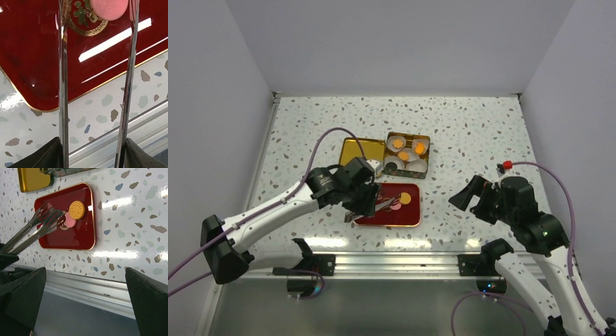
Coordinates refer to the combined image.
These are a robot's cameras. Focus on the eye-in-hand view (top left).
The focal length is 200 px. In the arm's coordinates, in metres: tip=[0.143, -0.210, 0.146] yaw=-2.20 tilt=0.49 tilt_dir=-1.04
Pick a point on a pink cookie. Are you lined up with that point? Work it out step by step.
Pink cookie: pixel (110, 1)
Spot straight below the gripper: (76, 92)
Gap right in the image ≈ 0.043 m
Gap up in the image ≈ 0.108 m
Image right, in the arm's axes = (cos(yaw), sin(yaw)) = (cos(-2.20), sin(-2.20)) = (-0.589, -0.808)
Image up, in the arm's axes = (-sin(yaw), cos(yaw)) = (0.808, -0.589)
Move = gap right × image right + gap up × image up = 0.043 × (-0.589, -0.808) + 0.108 × (0.808, -0.589) = (0.062, -0.098) m
New position = tip + move = (0.143, -0.210) + (0.062, -0.098) = (0.205, -0.308) m
Distance to move = √(0.062² + (-0.098)²) = 0.116 m
Lined up (within 0.02 m)? 0.116 ≥ 0.02, so no
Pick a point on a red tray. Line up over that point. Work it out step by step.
Red tray: pixel (15, 47)
Spot straight below the gripper: (76, 92)
Gap right in the image ≈ -0.070 m
Gap up in the image ≈ 0.057 m
Image right, in the arm's axes = (cos(yaw), sin(yaw)) = (cos(-2.20), sin(-2.20)) = (-0.589, -0.808)
Image up, in the arm's axes = (-sin(yaw), cos(yaw)) = (0.808, -0.589)
Move = gap right × image right + gap up × image up = -0.070 × (-0.589, -0.808) + 0.057 × (0.808, -0.589) = (0.087, 0.023) m
New position = tip + move = (0.143, -0.210) + (0.087, 0.023) = (0.230, -0.187) m
Distance to move = √(0.087² + 0.023²) = 0.090 m
Lined up already (within 0.02 m)? 0.090 ≥ 0.02, so no
